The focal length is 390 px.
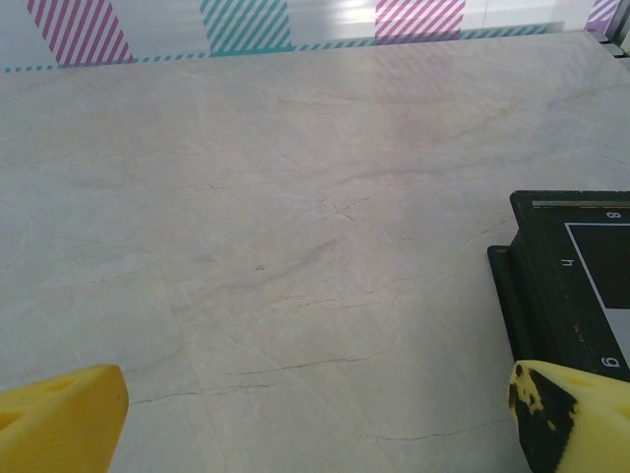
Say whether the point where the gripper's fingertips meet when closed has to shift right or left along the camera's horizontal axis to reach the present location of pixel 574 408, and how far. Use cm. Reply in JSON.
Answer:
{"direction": "right", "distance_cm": 4.7}

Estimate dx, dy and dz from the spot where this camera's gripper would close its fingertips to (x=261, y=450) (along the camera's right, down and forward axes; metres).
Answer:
(-0.021, 0.049, 0.059)

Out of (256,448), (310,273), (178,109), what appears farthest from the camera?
(178,109)

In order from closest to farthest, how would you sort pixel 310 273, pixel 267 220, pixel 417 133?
pixel 310 273, pixel 267 220, pixel 417 133

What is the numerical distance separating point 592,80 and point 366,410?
318 millimetres

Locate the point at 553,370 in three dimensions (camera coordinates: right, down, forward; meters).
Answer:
(0.052, 0.028, 0.082)

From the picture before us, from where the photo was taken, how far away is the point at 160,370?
17.7 centimetres

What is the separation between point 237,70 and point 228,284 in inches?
9.63

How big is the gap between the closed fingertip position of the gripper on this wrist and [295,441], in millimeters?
76

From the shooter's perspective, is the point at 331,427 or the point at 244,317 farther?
the point at 244,317

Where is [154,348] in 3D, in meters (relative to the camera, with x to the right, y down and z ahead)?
(-0.075, 0.053, 0.184)

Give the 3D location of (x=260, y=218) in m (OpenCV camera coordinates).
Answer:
(-0.030, -0.012, 0.235)

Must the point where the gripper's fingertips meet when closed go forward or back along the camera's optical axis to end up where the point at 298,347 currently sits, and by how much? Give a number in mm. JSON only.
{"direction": "forward", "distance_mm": 86}

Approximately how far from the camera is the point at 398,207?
231mm

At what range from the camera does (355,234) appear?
8.68 inches

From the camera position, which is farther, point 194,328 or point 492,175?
point 492,175

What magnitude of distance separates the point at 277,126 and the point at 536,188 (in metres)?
0.184

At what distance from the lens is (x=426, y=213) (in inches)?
8.92

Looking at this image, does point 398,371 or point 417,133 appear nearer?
point 398,371

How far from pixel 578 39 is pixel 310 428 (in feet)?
1.329

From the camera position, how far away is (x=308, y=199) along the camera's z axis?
9.52 inches

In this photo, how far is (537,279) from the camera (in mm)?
154

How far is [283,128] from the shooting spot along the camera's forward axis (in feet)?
0.965

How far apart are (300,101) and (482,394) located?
0.823 feet

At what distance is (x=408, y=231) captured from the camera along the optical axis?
0.219m

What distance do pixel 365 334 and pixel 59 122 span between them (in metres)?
0.318

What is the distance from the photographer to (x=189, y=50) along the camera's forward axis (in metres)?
0.416
